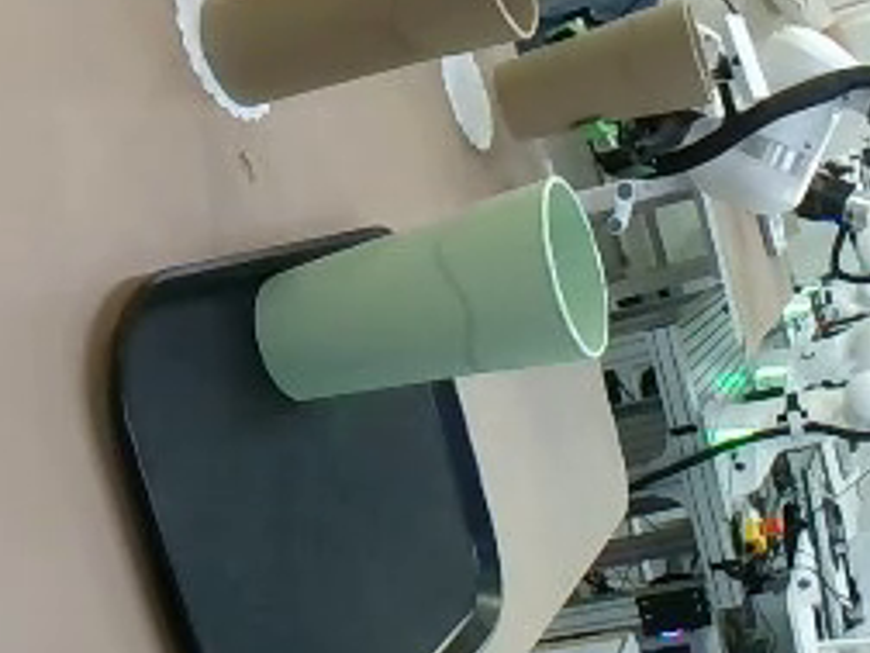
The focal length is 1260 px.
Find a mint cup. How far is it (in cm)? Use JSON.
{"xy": [498, 288], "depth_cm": 54.8}
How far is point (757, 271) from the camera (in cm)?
272.9
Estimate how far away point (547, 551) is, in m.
0.952
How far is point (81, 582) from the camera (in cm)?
44.8
